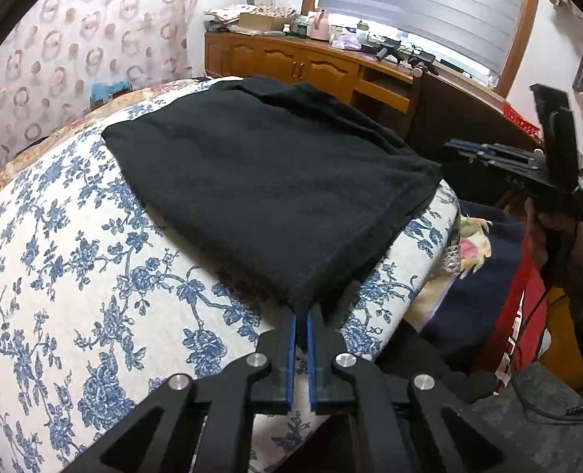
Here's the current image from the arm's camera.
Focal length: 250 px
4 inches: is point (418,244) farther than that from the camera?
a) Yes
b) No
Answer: a) Yes
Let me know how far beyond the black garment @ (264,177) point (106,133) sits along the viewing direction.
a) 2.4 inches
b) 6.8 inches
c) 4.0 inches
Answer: a) 2.4 inches
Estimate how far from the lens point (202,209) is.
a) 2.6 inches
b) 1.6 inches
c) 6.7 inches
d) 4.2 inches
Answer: c) 6.7 inches
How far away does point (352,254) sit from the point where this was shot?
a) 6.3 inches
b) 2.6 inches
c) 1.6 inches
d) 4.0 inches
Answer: a) 6.3 inches
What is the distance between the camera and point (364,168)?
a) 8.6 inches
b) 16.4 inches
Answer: a) 8.6 inches
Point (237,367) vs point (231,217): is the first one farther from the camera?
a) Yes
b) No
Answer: b) No
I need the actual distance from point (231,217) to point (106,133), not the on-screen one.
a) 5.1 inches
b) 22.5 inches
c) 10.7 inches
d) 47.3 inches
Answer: c) 10.7 inches
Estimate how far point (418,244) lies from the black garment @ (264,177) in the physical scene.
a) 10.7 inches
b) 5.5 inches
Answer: b) 5.5 inches
